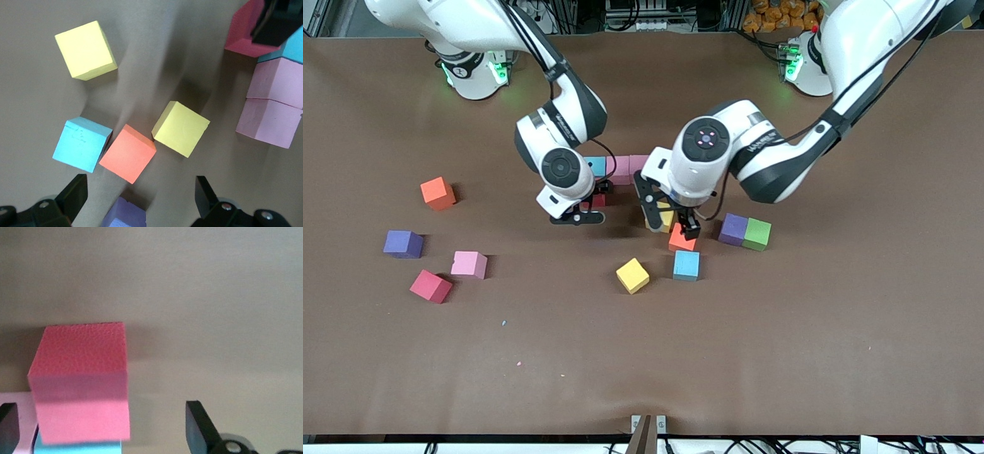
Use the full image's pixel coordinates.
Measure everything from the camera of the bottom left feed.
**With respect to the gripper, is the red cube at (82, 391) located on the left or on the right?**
left

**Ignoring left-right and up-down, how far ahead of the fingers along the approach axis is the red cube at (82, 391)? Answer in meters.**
0.006

